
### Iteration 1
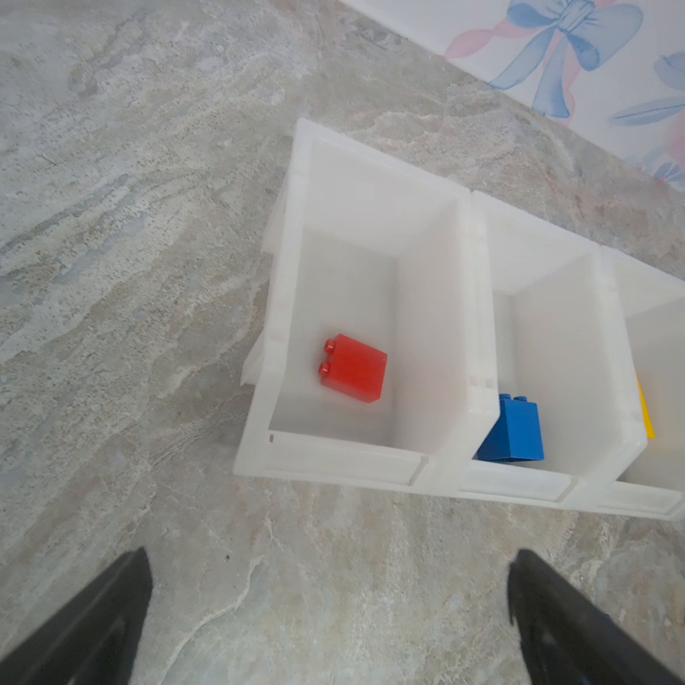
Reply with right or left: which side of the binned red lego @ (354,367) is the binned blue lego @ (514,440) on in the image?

right


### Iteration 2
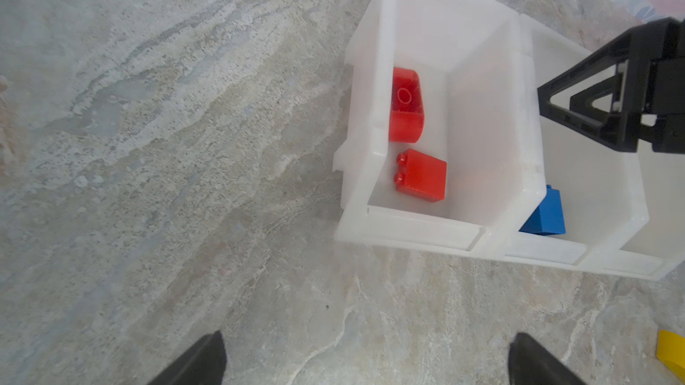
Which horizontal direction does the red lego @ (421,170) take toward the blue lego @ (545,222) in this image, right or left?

right

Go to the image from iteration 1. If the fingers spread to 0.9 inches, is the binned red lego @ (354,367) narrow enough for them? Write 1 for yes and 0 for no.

0

